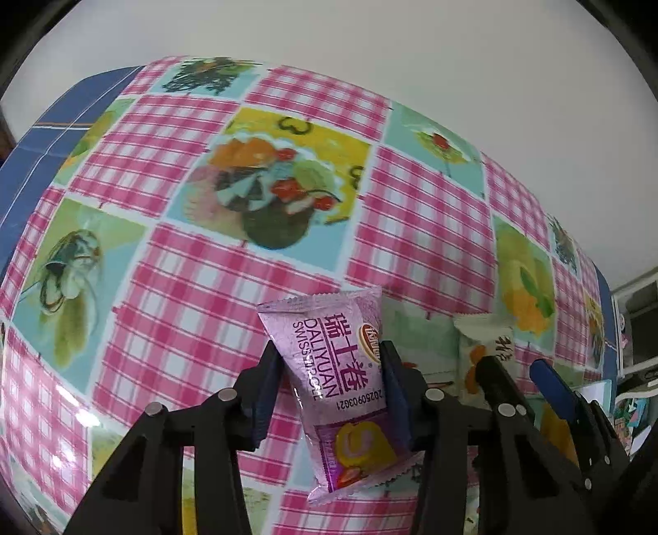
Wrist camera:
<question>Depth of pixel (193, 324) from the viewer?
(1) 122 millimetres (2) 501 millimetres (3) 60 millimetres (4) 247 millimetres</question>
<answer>1</answer>
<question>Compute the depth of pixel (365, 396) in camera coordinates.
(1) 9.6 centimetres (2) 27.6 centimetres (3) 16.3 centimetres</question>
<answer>1</answer>
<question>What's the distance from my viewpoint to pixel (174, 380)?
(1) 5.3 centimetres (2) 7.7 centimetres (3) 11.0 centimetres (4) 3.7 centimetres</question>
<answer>3</answer>
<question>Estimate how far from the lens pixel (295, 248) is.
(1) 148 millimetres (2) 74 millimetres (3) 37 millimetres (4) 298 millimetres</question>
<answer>1</answer>
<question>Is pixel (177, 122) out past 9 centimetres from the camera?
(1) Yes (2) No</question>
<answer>1</answer>
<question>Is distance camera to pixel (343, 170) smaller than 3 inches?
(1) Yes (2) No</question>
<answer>2</answer>
